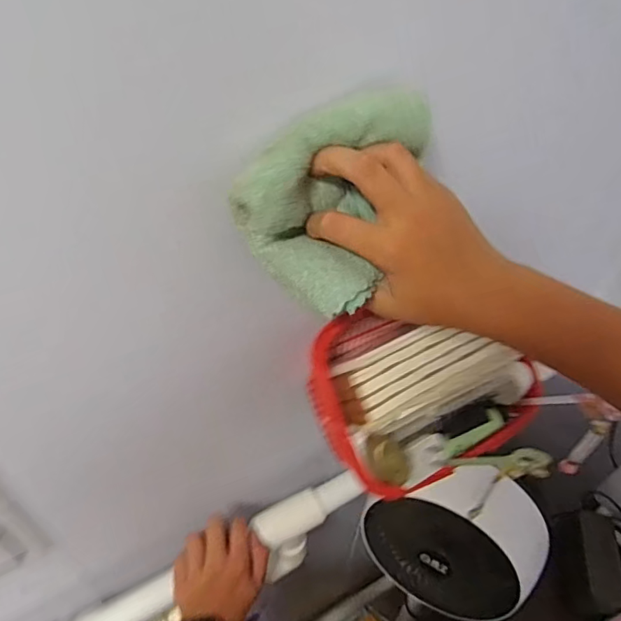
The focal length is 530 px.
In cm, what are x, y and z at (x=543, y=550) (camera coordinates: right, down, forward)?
(29.9, 30.9, 66.5)

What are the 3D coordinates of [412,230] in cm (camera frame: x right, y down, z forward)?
(6.0, -4.7, 30.9)

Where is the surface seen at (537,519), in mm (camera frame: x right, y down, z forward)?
(293, 269, 668)

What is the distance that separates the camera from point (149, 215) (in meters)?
0.634

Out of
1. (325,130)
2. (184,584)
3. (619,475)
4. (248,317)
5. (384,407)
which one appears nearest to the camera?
(325,130)

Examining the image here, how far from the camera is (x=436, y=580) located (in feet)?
2.356

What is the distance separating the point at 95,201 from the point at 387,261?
42.1cm

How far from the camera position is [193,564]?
0.531 meters

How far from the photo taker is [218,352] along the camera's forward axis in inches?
26.14

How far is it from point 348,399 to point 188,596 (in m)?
0.279

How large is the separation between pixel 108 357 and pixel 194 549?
0.747 ft

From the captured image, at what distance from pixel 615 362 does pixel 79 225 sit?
539 millimetres

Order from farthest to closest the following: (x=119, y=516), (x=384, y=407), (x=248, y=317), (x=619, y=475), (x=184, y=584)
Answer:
(x=619, y=475), (x=248, y=317), (x=119, y=516), (x=184, y=584), (x=384, y=407)

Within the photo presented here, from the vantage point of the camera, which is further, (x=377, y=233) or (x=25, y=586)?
(x=25, y=586)

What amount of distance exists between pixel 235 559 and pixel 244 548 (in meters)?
0.014

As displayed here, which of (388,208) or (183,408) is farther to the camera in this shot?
(183,408)

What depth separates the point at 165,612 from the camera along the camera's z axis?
593 mm

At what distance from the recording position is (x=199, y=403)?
2.122 ft

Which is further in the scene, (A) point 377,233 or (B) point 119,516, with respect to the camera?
(B) point 119,516

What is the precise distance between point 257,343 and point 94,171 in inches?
10.88

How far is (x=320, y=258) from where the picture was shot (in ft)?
1.061

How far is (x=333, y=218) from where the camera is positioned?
1.025 ft

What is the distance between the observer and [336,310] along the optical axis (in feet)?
1.041
